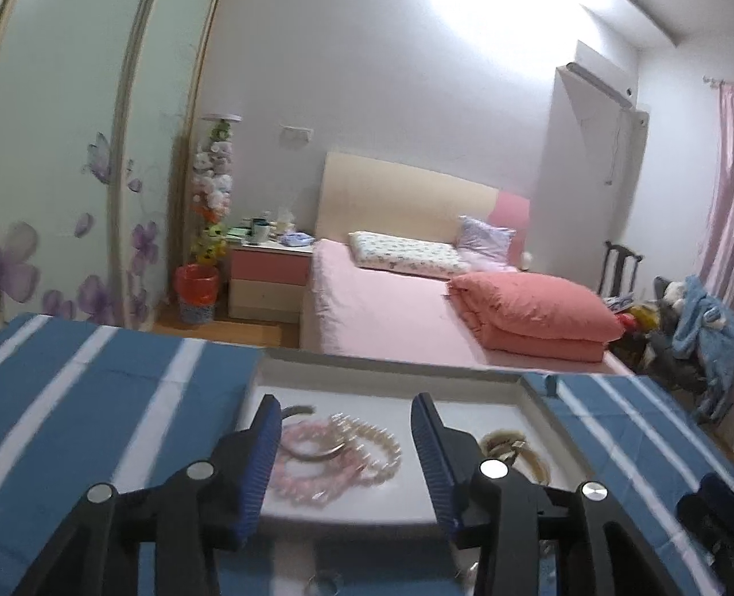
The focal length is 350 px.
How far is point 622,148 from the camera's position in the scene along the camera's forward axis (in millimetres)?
2325

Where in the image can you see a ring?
(323, 586)

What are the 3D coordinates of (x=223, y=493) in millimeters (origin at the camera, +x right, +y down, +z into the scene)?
(-33, 45, 67)

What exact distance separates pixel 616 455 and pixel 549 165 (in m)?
2.529

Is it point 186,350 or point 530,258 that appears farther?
point 530,258

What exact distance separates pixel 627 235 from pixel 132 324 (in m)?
3.672

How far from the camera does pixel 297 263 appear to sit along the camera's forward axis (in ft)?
6.241

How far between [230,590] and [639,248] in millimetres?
3315

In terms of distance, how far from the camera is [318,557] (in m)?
0.188

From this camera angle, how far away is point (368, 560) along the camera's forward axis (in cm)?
19.2

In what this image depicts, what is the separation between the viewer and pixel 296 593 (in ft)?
0.517

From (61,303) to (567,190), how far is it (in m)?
3.141

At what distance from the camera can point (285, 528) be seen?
0.609 ft

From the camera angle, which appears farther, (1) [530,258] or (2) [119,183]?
(1) [530,258]

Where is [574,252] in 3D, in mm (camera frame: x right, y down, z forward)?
(1736, -403, 2578)

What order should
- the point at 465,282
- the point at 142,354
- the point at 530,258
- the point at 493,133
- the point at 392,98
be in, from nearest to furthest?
the point at 142,354
the point at 465,282
the point at 392,98
the point at 493,133
the point at 530,258

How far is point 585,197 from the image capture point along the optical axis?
2424 mm

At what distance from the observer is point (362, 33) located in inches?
69.79

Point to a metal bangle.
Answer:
[337, 451]
